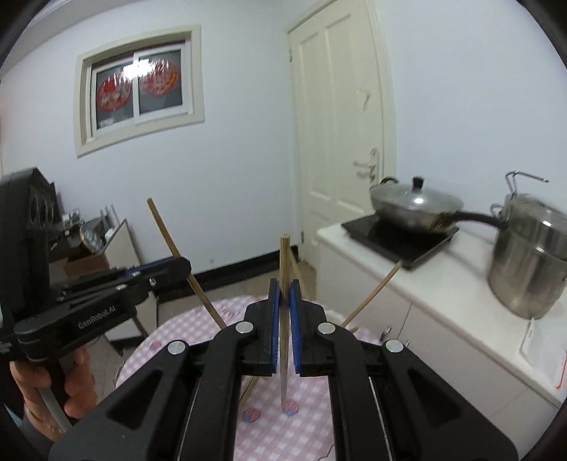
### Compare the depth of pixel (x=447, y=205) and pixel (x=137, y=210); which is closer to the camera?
pixel (x=447, y=205)

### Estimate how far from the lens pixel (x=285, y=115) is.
1.57 m

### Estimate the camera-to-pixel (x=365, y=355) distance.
0.07 m

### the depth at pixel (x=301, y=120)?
1.46 m

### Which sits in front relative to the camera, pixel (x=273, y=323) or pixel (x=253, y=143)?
pixel (x=273, y=323)

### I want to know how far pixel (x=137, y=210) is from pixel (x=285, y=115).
1.34 m

